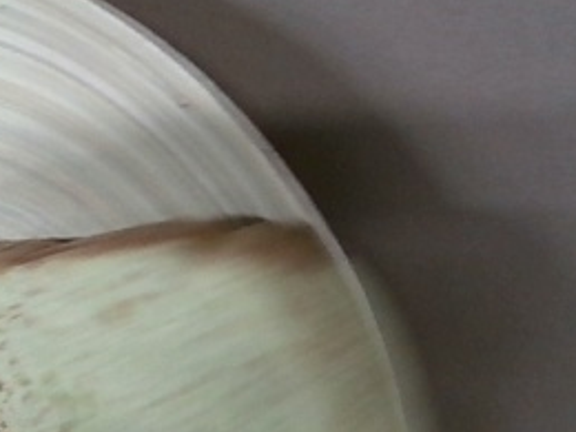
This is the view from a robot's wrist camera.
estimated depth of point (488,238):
22.2 cm
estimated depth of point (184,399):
17.9 cm
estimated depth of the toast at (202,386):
17.9 cm
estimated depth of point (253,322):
17.9 cm
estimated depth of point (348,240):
23.7 cm
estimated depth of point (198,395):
17.9 cm
